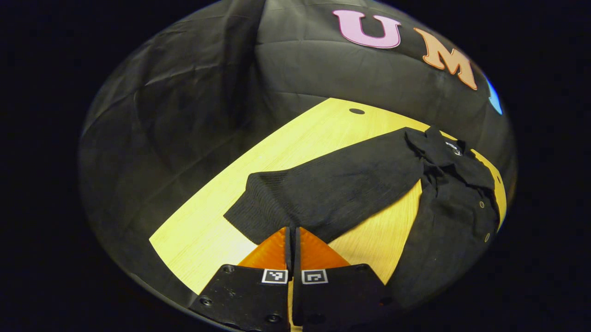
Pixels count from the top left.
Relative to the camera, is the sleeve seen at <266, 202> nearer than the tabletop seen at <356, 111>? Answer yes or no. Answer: Yes.
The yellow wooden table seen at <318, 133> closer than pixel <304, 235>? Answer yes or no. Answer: No.
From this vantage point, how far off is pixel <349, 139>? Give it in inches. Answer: It's roughly 10.9in from the lens.
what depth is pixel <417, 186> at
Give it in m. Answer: The camera is 0.171m from pixel <417, 186>.
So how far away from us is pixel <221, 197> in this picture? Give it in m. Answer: About 0.166m from the camera.
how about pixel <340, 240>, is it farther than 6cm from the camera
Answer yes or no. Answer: Yes.
